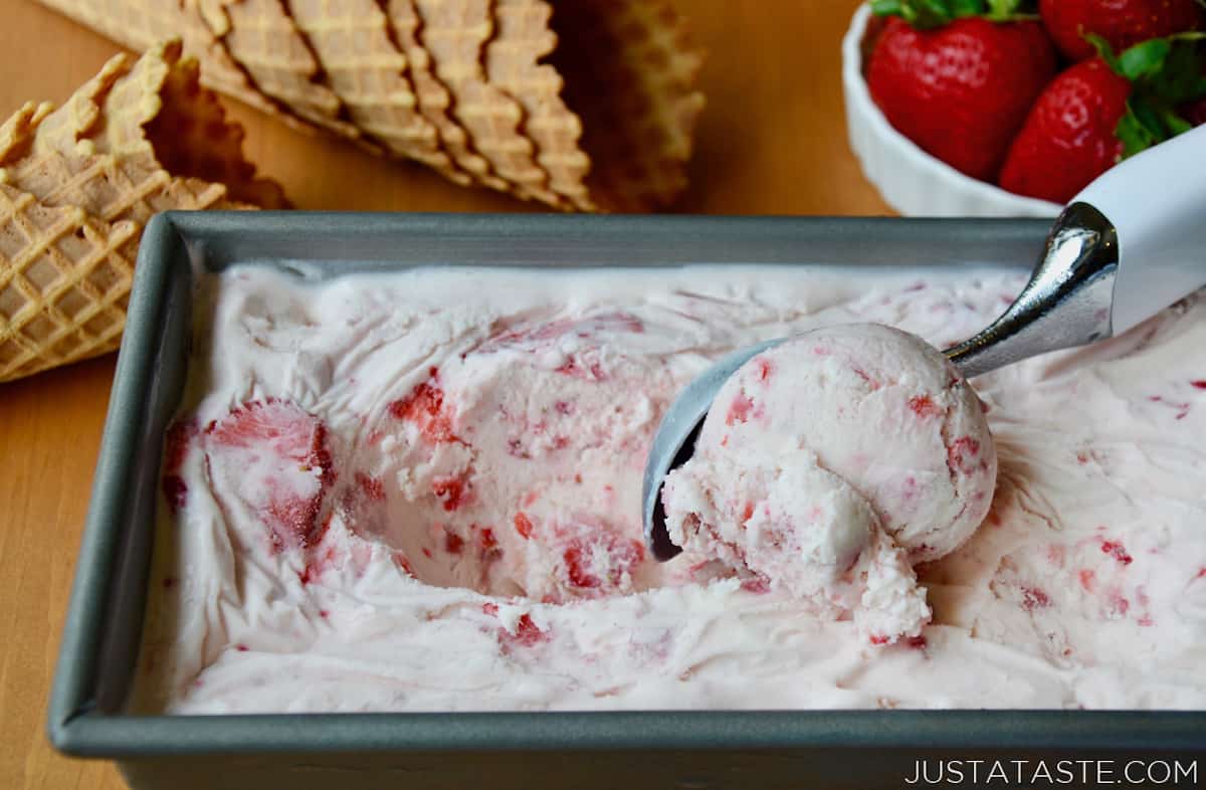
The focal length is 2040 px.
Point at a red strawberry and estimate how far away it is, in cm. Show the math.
Position in the image: (961, 86)
Opposite edges: (872, 89), (1053, 74)
Size in the image = √((1053 - 872)² + (89 - 74)²) = 182 px
Real size ≈ 4.1 cm
Depth = focal length · real size / size in the image = 2040 · 4.1 / 182 = 46.0 cm
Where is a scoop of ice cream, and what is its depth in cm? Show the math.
Position in the image: (839, 471)
Opposite edges: (668, 520), (989, 433)
Size in the image = √((989 - 668)² + (520 - 433)²) = 333 px
Real size ≈ 5.9 cm
Depth = focal length · real size / size in the image = 2040 · 5.9 / 333 = 36.1 cm
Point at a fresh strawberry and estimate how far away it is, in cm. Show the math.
Position in the image: (1068, 134)
Opposite edges: (1025, 194), (1112, 71)
Size in the image = √((1112 - 1025)² + (194 - 71)²) = 151 px
Real size ≈ 3.3 cm
Depth = focal length · real size / size in the image = 2040 · 3.3 / 151 = 44.6 cm
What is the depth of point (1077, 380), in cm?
39.4
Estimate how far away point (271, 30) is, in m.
0.45
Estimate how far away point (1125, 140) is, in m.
0.44
